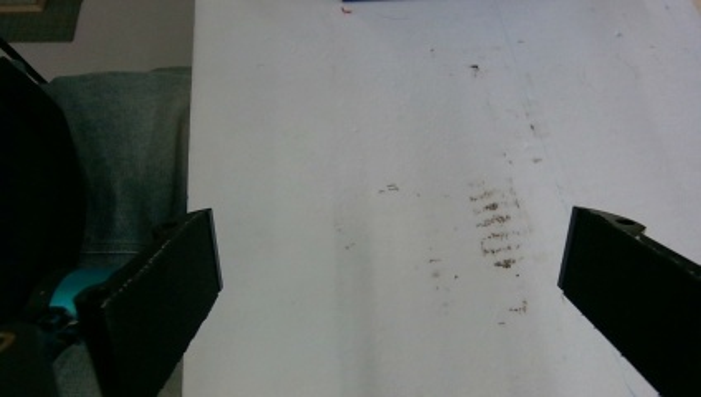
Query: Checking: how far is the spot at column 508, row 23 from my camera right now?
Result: Its depth is about 0.348 m.
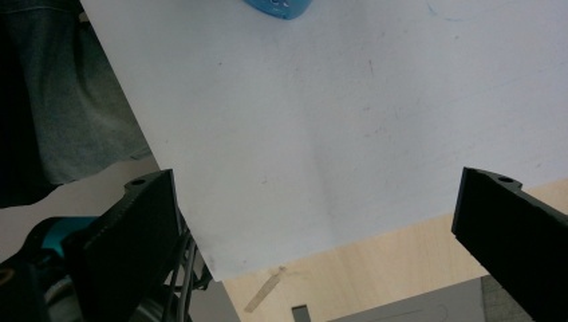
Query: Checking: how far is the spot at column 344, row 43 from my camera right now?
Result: Its depth is about 0.275 m.
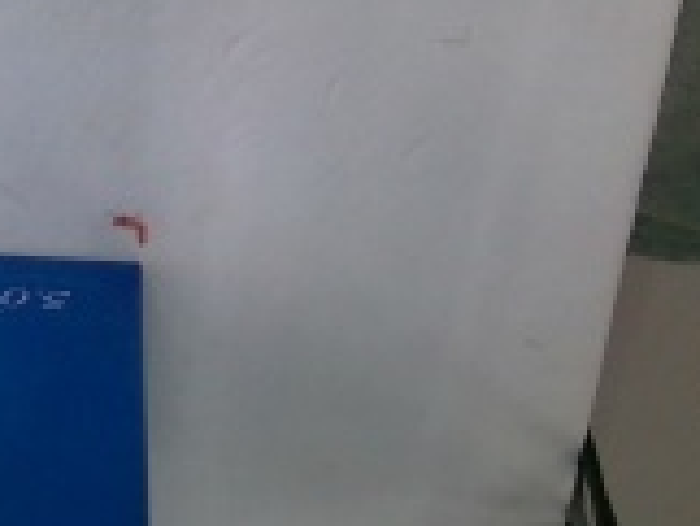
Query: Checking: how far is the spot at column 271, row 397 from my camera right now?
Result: Its depth is about 0.285 m.
